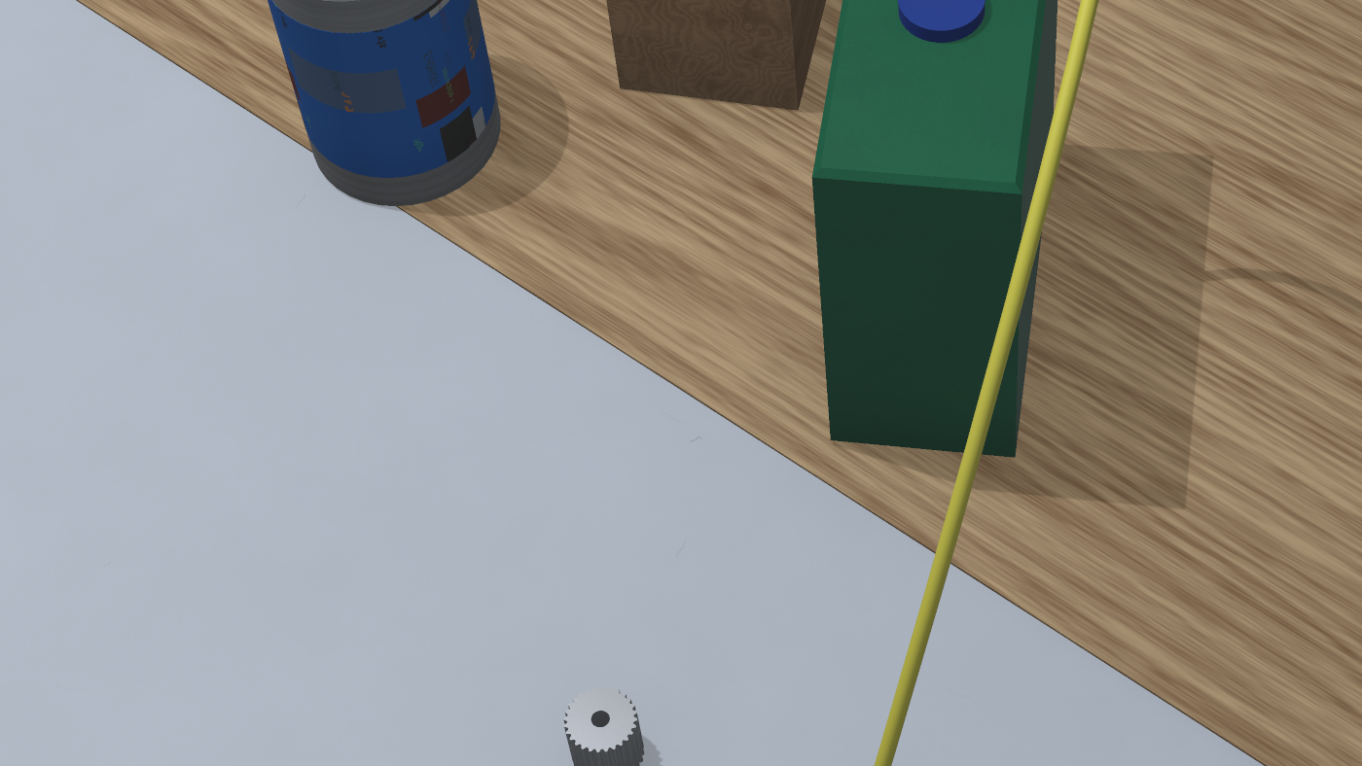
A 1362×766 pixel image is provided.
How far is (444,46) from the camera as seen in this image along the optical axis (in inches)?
35.55

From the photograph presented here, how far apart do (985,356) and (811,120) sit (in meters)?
0.151

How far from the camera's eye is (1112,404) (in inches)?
35.03

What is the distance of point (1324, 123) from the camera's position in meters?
0.942

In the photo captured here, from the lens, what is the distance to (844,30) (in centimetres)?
80.6

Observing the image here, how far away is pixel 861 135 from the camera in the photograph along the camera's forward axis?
78.5cm

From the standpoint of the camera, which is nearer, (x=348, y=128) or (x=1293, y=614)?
(x=1293, y=614)

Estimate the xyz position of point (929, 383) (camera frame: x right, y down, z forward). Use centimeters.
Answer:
(7.2, 0.0, 85.4)

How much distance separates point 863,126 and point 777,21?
0.483ft

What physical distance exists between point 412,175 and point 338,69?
55mm

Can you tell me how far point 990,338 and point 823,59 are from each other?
0.176 metres

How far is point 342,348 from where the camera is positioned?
3.036 feet

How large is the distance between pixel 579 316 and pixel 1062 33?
18.9 centimetres

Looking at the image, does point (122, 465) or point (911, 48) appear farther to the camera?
point (122, 465)

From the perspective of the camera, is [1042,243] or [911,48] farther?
[1042,243]

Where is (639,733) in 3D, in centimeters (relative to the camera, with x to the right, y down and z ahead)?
(-1.2, 9.8, 82.7)

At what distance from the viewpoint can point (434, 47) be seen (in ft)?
2.952

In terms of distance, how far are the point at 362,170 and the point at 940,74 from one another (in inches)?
8.85

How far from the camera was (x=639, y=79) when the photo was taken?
0.966 meters

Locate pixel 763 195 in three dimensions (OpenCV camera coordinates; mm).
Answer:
(26, -60, 944)

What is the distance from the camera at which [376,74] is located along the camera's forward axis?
0.899 metres
